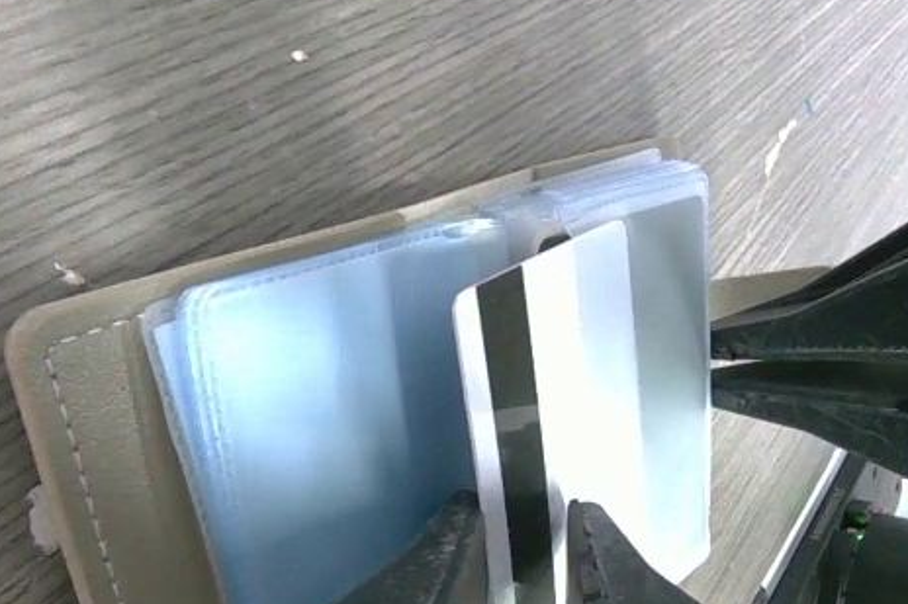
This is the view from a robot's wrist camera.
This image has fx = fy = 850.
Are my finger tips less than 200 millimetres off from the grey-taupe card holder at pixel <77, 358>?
Yes

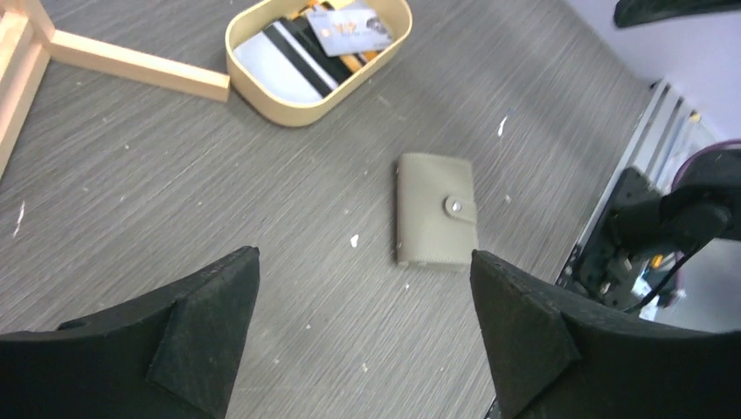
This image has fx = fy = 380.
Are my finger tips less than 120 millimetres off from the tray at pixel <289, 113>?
No

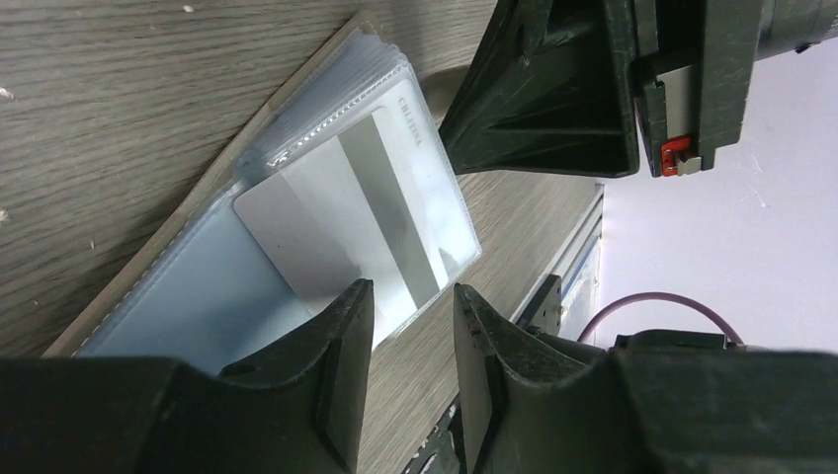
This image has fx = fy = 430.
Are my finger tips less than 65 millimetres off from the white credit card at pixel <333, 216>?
Yes

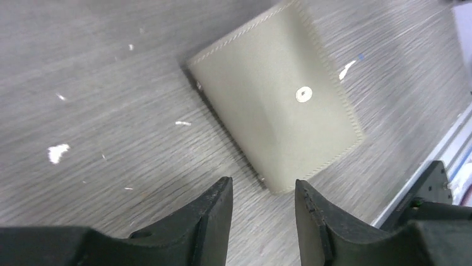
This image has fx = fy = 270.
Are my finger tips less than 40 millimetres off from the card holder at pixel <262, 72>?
No

